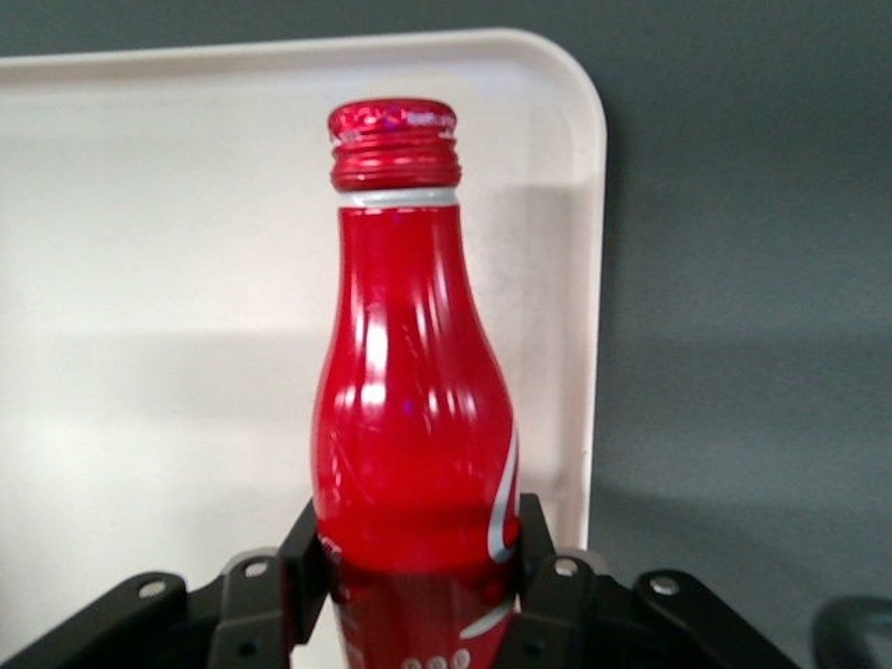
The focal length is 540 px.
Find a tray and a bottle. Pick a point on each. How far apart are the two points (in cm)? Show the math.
Tray: at (169, 201), depth: about 21.0 cm
Bottle: at (413, 418), depth: about 10.8 cm
Difference in the image plane: about 12.5 cm
Depth difference = 21.0 - 10.8 = 10.2 cm
Total distance = sqrt(difference in the image plane^2 + depth difference^2) = sqrt(12.5^2 + 10.2^2) = 16.1 cm
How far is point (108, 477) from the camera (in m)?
0.223
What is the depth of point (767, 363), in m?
0.178
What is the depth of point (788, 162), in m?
0.172
